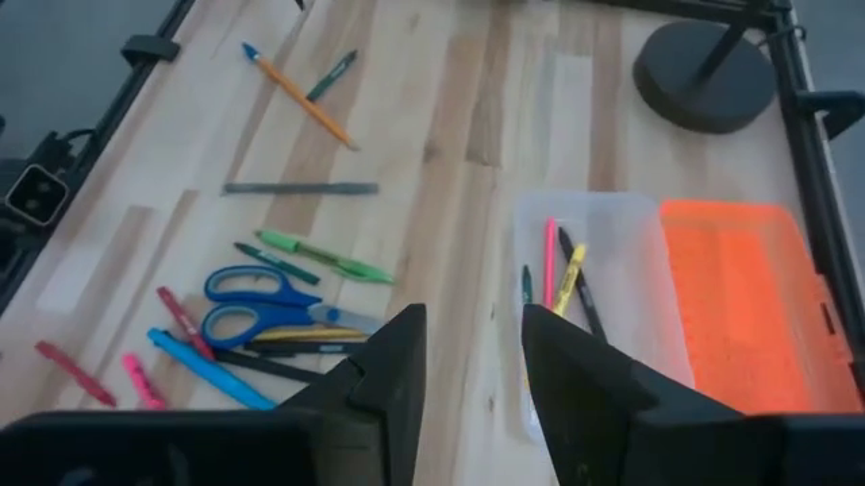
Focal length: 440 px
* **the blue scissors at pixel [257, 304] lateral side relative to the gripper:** Left.
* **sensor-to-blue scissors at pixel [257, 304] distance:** 375 mm.
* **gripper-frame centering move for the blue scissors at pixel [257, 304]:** 161 mm left, 122 mm down.
